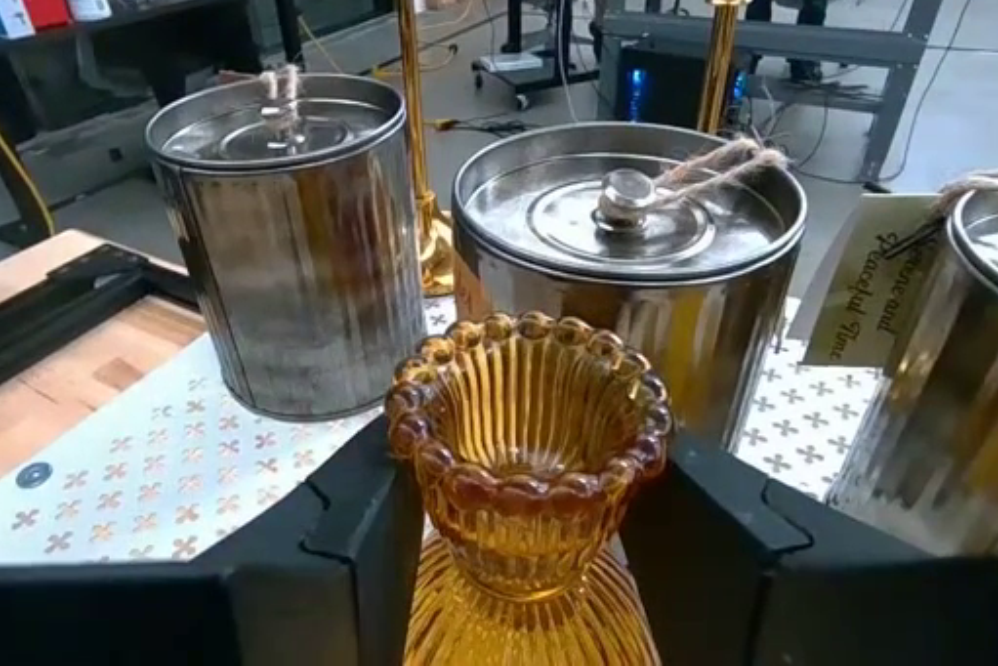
If you guide a person facing the camera toward the brushed silver jar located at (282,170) by clock directions, with 12 straight ahead, is it closer to 3 o'clock or 9 o'clock?
(A) 3 o'clock
(B) 9 o'clock
A

To blur out the brushed silver jar for privacy, which half of the image should I blur, left or right?
(A) right
(B) left
B

